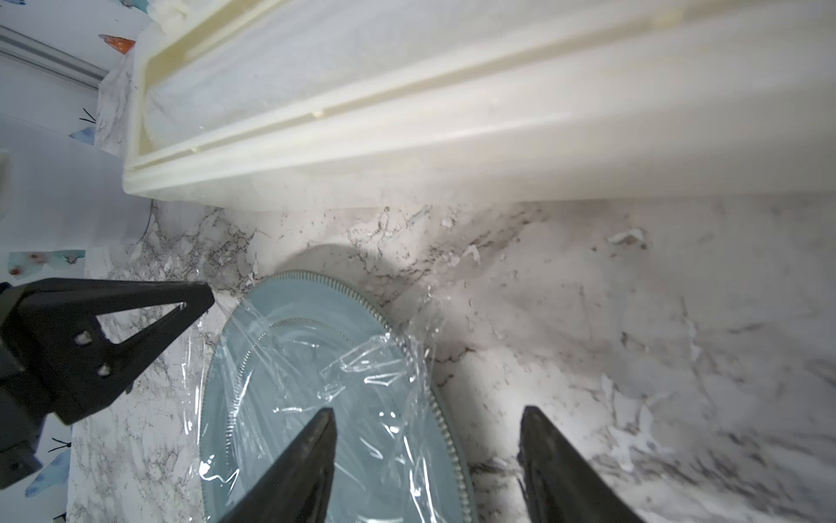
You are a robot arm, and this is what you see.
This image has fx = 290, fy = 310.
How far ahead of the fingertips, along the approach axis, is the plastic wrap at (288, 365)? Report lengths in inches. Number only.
3
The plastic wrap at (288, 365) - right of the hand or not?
Nope.
